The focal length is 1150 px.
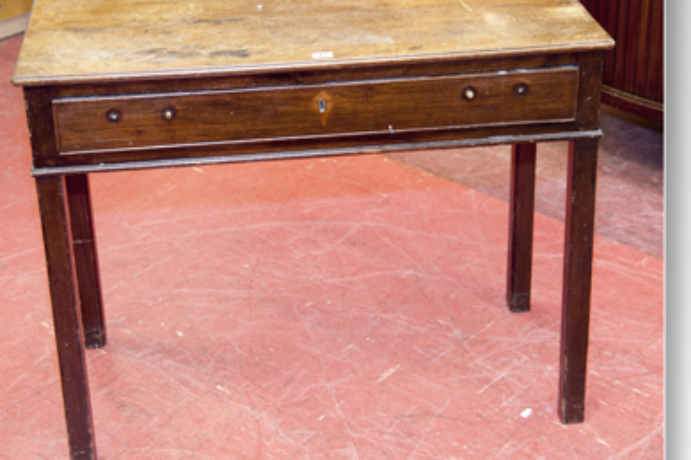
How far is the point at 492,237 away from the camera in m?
3.52

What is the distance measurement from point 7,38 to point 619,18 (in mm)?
2936

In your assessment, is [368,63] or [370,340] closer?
[368,63]

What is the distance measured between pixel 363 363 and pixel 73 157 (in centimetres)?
102

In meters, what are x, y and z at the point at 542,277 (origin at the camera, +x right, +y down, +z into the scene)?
(0.56, 0.14, 3.31)

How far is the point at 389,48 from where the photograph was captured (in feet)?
7.57

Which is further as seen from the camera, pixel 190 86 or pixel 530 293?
pixel 530 293

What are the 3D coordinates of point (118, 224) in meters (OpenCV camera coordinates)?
(-0.72, -0.02, 3.65)

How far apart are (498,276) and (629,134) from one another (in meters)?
1.17

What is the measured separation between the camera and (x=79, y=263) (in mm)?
2938

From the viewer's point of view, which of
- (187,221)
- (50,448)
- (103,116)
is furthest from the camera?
(187,221)

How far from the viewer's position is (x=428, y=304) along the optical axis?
3.19m

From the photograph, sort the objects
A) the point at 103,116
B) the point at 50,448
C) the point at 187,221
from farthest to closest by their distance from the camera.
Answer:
the point at 187,221, the point at 50,448, the point at 103,116

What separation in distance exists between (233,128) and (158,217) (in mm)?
1426

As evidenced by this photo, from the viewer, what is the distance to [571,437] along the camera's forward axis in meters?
2.71

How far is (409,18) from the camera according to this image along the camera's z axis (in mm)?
2465

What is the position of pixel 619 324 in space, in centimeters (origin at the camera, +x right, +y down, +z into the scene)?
(73, 25, 310)

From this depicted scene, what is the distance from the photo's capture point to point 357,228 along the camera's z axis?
141 inches

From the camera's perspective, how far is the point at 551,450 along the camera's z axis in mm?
2671

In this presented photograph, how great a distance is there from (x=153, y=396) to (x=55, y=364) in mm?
309

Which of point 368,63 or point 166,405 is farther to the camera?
point 166,405

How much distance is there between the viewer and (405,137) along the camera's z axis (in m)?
2.37

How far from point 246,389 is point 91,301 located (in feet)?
1.60
